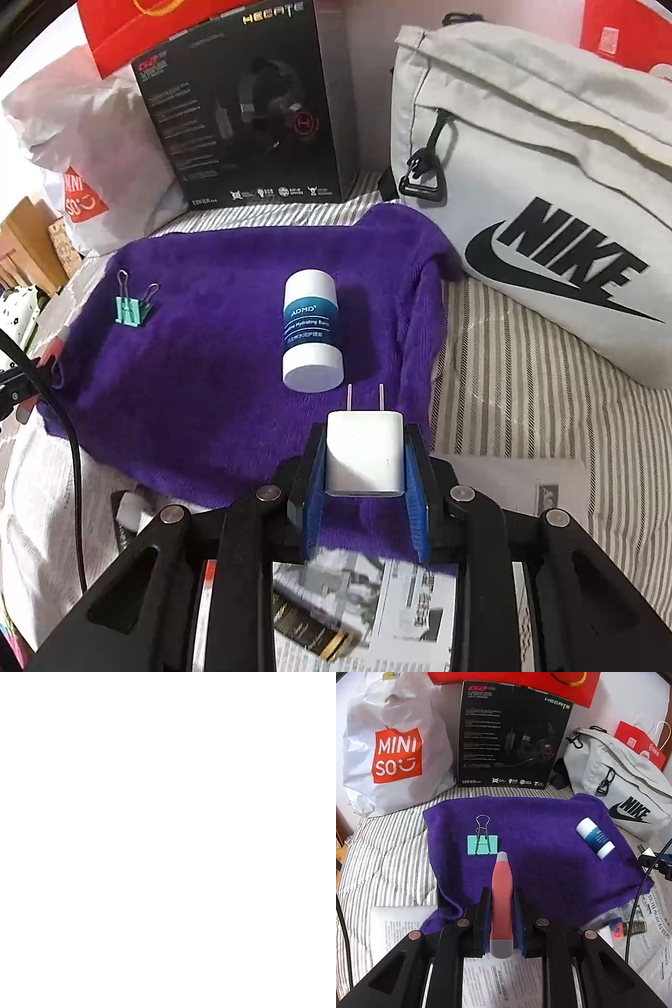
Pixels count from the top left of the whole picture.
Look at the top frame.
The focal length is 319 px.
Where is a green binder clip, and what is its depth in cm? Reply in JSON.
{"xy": [131, 309], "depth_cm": 24.0}
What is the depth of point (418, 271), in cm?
20.8
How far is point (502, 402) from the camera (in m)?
0.190
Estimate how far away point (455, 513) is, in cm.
7.0
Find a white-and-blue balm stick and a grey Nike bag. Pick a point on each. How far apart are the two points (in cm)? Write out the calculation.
White-and-blue balm stick: pixel (310, 331), depth: about 18.1 cm
Grey Nike bag: pixel (581, 206), depth: about 13.8 cm
Difference across the image: about 17.1 cm
Depth difference = 18.1 - 13.8 = 4.3 cm
Distance = sqrt(difference across the image^2 + depth difference^2) = sqrt(17.1^2 + 4.3^2) = 17.6 cm
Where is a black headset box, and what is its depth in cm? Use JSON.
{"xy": [246, 103], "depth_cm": 21.7}
